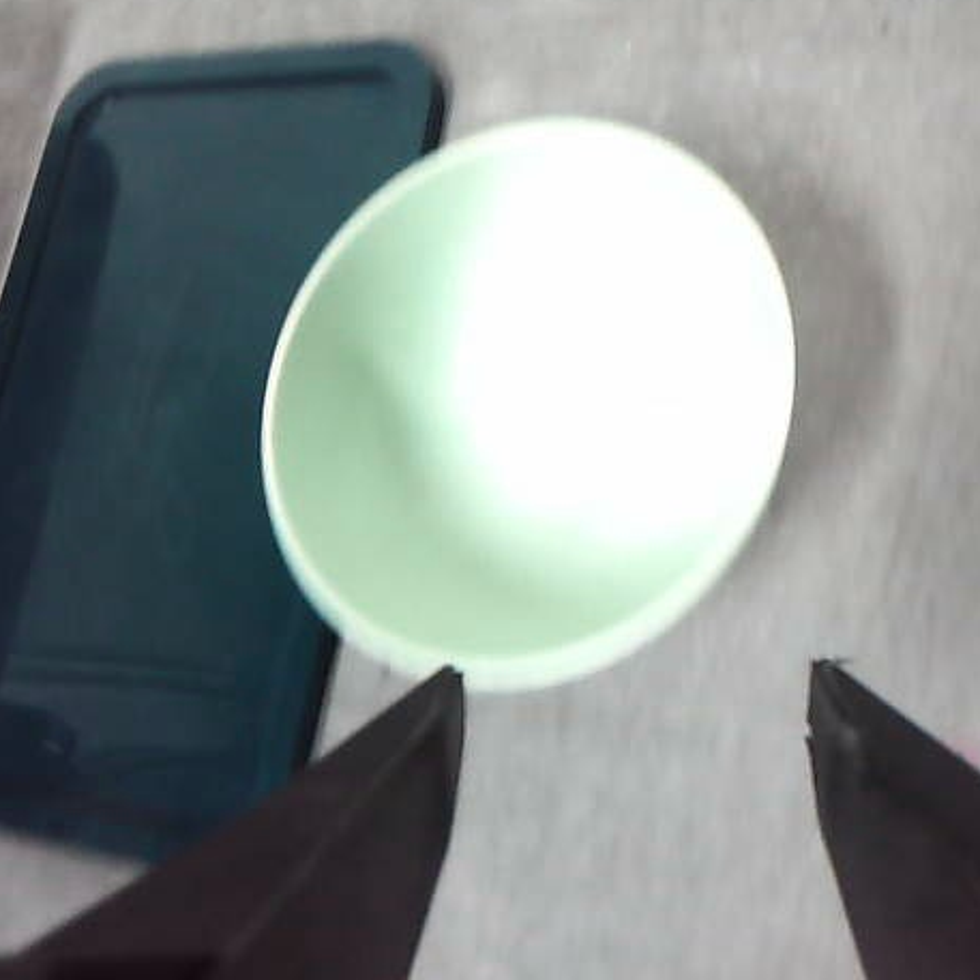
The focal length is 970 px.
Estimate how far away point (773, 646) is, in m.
0.25
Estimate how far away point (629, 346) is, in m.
0.29
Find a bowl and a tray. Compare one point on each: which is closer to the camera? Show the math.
Bowl: at (530, 402), depth ≈ 29.3 cm
Tray: at (144, 425), depth ≈ 32.4 cm
Comparison: 29.3 < 32.4
Closer: bowl
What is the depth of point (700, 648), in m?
0.26
